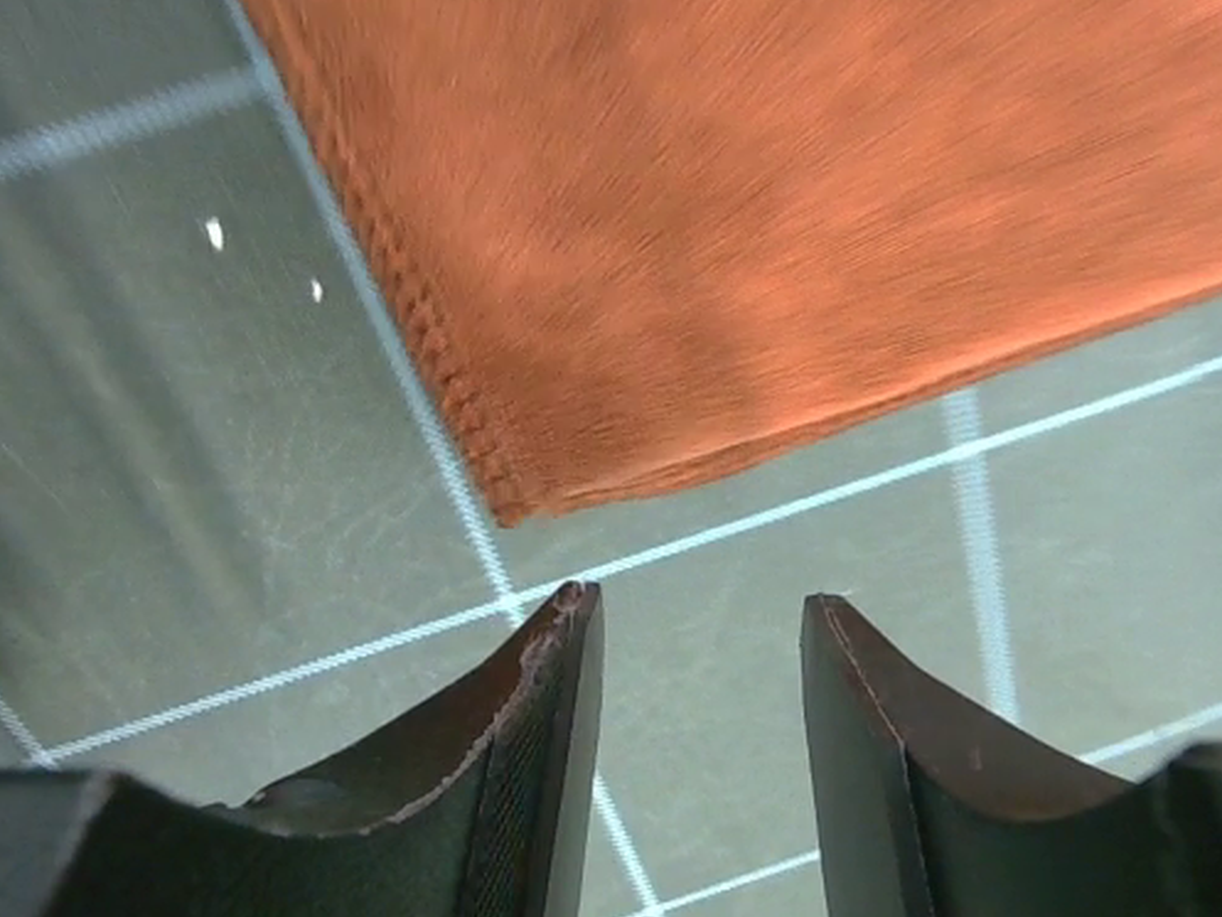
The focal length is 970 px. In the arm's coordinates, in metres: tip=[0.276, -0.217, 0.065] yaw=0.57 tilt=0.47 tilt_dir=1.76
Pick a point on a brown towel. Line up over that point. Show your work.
Brown towel: pixel (711, 180)
Going straight down, the gripper lands at: (661, 493)
Error right in the picture ≈ 0.008 m
Error up in the picture ≈ 0.059 m
Picture right, in the arm's axes = (cos(yaw), sin(yaw)) = (cos(0.57), sin(0.57)) = (0.842, 0.540)
Picture up, in the arm's axes = (-sin(yaw), cos(yaw)) = (-0.540, 0.842)
Move = error right × picture right + error up × picture up = 0.008 × (0.842, 0.540) + 0.059 × (-0.540, 0.842) = (-0.025, 0.054) m
Target = tip + move = (0.276, -0.217) + (-0.025, 0.054) = (0.251, -0.163) m
Distance to move = √((-0.025)² + 0.054²) = 0.060 m
Already lined up (within 0.02 m)? 0.060 ≥ 0.02, so no
